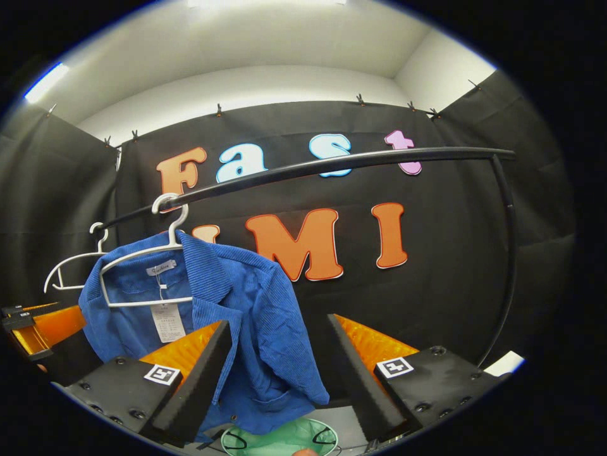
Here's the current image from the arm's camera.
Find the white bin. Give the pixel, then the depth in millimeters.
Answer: not in the image
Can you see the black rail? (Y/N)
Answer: Y
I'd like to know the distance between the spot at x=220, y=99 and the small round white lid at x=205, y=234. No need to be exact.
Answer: not in view
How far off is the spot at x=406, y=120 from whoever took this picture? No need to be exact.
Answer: around 1021 millimetres
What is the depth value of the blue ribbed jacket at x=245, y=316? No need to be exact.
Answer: around 294 millimetres
